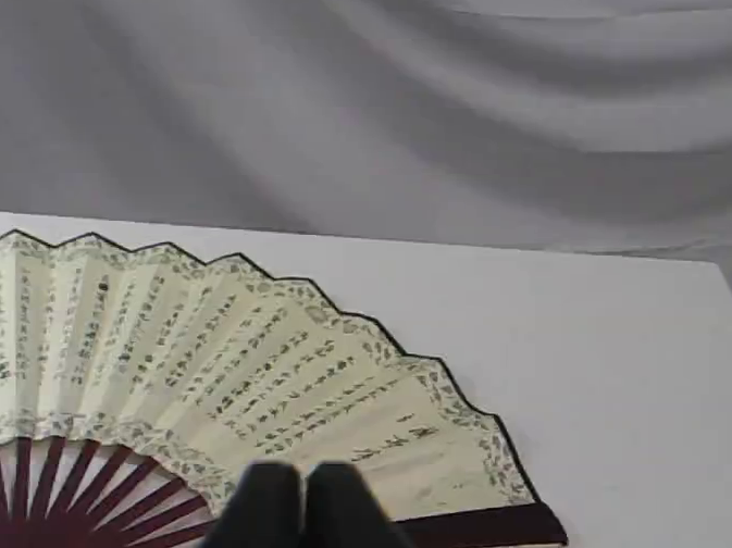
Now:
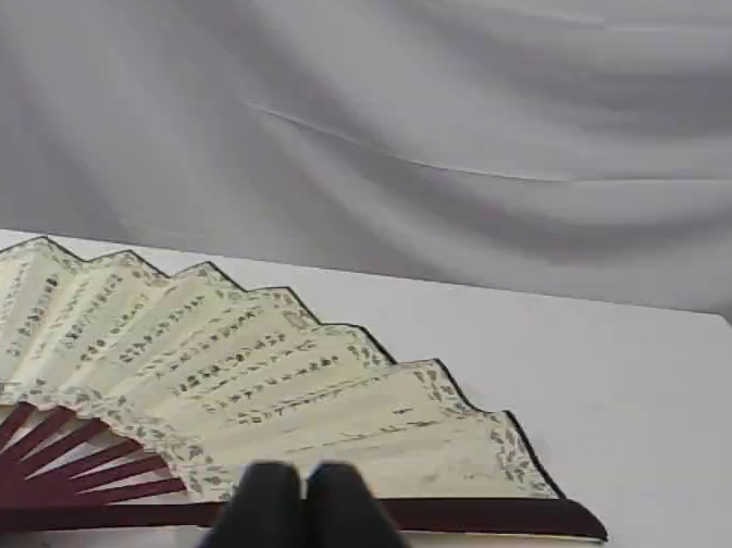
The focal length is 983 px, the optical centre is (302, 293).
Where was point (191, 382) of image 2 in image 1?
[226, 402]
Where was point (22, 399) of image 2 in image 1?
[88, 436]
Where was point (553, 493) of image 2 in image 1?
[528, 494]
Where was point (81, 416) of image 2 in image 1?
[136, 453]
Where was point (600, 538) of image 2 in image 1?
[562, 543]
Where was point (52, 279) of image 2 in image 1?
[103, 284]
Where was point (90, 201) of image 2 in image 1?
[132, 65]
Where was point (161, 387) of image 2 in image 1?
[201, 413]
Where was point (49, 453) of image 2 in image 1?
[113, 497]
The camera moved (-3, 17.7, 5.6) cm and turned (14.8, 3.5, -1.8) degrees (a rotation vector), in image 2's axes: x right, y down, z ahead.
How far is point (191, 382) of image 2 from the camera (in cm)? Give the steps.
Match in image 1: (226, 402)
Lens distortion: small
Corrected for the turn = (226, 402) rotated by (-14.8, -3.5, 1.8) degrees = (150, 671)
Parallax in y = 671 - 382 = 289 px
Pixels from centre = 671 - 293 = 378 px
Depth = (focal length · move down - pixels from centre · move ahead) / parallax = (983 · 17.7 - 378 · 5.6) / 289 = (17399.1 - 2116.8) / 289 = 15282.3 / 289 = 52.9 cm
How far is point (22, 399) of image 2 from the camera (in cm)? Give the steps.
Match in image 1: (88, 436)
Lens distortion: small
Corrected for the turn = (88, 436) rotated by (-14.8, -3.5, 1.8) degrees = (-4, 708)
Parallax in y = 708 - 399 = 309 px
Pixels from centre = 708 - 293 = 415 px
Depth = (focal length · move down - pixels from centre · move ahead) / parallax = (983 · 17.7 - 415 · 5.6) / 309 = (17399.1 - 2324) / 309 = 15075.1 / 309 = 48.8 cm
